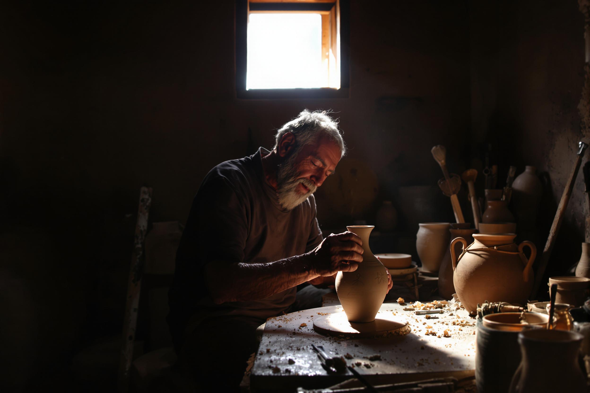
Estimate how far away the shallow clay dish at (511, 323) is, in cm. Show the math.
Edge pixels: (482, 322), (547, 321)
Actual size across the view ~ 22.1 cm
Apparent size = sqrt((547 - 482)**2 + (322 - 321)**2) = 65 px
Focal length ~ 390 px
Distance from the camera = focal length * actual size / apparent size = 390 * 22.1 / 65 = 132.6 cm
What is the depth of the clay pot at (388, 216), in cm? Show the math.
Edge pixels: (386, 200), (386, 231)
Actual size across the view ~ 31.1 cm
Apparent size = 231 - 200 = 31 px
Distance from the camera = focal length * actual size / apparent size = 390 * 31.1 / 31 = 391.3 cm
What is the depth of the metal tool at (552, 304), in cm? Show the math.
Edge pixels: (554, 283), (549, 329)
Actual size across the view ~ 14.5 cm
Apparent size = sqrt((554 - 549)**2 + (329 - 283)**2) = 46 px
Distance from the camera = focal length * actual size / apparent size = 390 * 14.5 / 46 = 122.9 cm
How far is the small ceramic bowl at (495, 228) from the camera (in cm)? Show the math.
Edge pixels: (478, 227), (516, 227)
Actual size across the view ~ 27.2 cm
Apparent size = 516 - 478 = 38 px
Distance from the camera = focal length * actual size / apparent size = 390 * 27.2 / 38 = 279.2 cm
